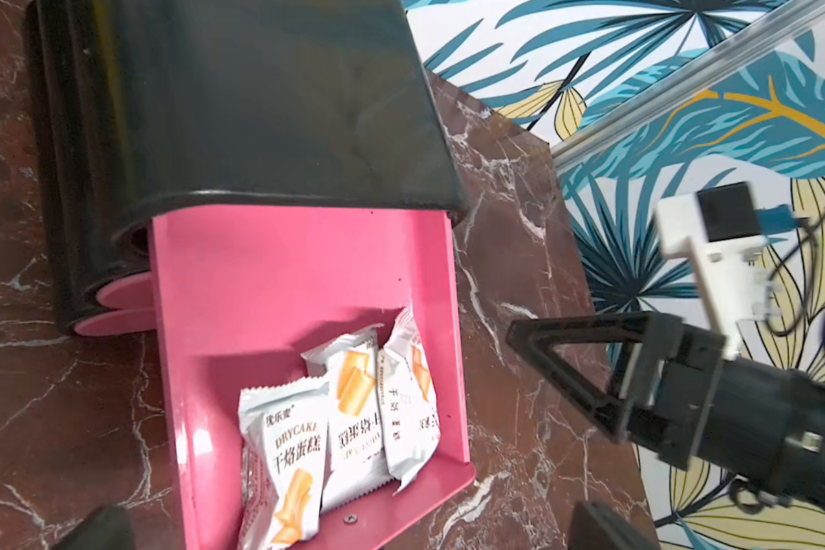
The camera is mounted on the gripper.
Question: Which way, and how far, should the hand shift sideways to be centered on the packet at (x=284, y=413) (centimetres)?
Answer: About 2.8 cm left, I think.

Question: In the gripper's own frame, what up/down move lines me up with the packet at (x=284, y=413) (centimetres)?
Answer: Move 5.8 cm down.

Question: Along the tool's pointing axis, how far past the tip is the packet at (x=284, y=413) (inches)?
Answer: 3.5 in ahead.

